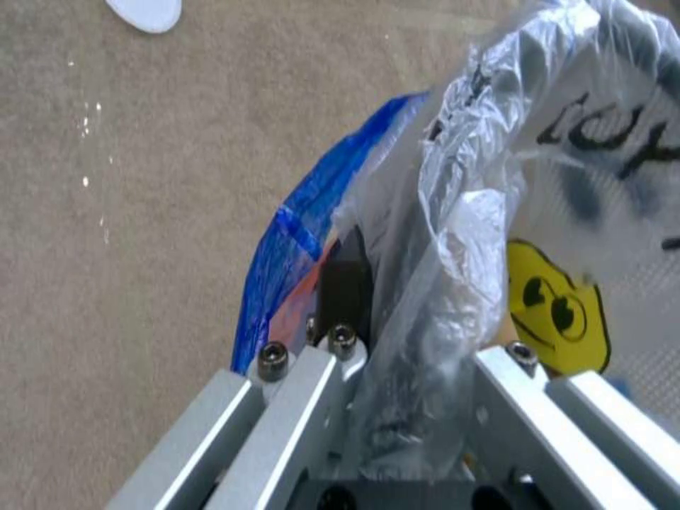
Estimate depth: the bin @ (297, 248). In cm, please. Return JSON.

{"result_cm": 16.2}

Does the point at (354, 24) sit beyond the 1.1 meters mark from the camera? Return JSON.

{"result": false}

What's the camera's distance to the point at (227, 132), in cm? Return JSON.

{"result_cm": 49.5}

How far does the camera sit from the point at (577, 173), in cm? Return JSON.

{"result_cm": 15.2}

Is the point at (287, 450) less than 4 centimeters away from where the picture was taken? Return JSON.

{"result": false}

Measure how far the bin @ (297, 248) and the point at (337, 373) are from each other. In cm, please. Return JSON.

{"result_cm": 7.9}

